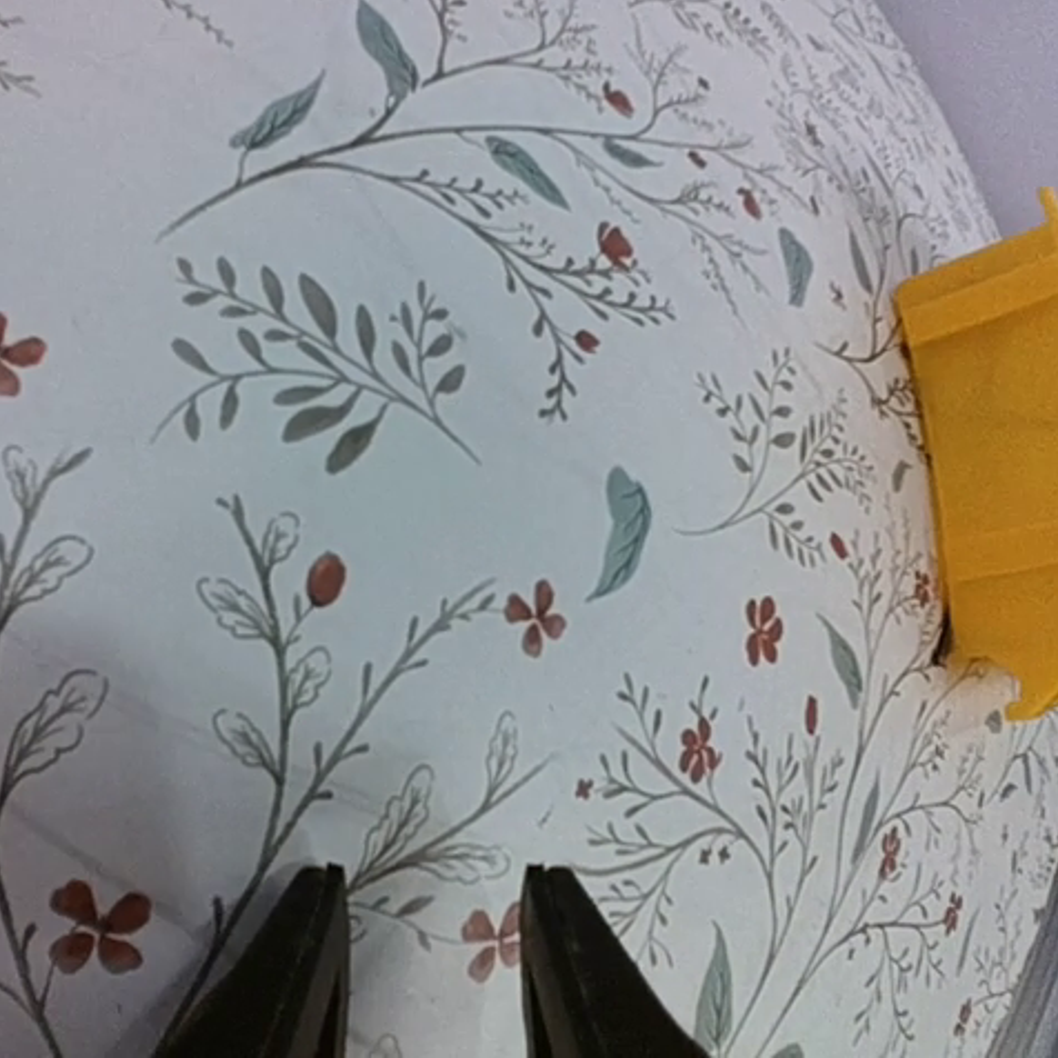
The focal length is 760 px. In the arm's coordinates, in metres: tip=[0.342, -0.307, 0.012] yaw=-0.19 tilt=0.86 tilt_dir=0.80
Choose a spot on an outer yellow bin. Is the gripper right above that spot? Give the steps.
Outer yellow bin: pixel (1034, 445)
Spot straight below the gripper: (394, 881)
Offset right in the image ≈ 0.213 m
Offset up in the image ≈ 0.098 m
Image right, in the arm's axes = (cos(yaw), sin(yaw)) = (cos(-0.19), sin(-0.19)) = (0.982, -0.189)
Image up, in the arm's axes = (-sin(yaw), cos(yaw)) = (0.189, 0.982)
Move = offset right · image right + offset up · image up = 0.213 · (0.982, -0.189) + 0.098 · (0.189, 0.982) = (0.228, 0.056) m
Goal = tip + move = (0.342, -0.307) + (0.228, 0.056) = (0.570, -0.251) m
Distance to move = √(0.228² + 0.056²) = 0.235 m
Lined up (within 0.02 m)? 0.235 ≥ 0.02, so no
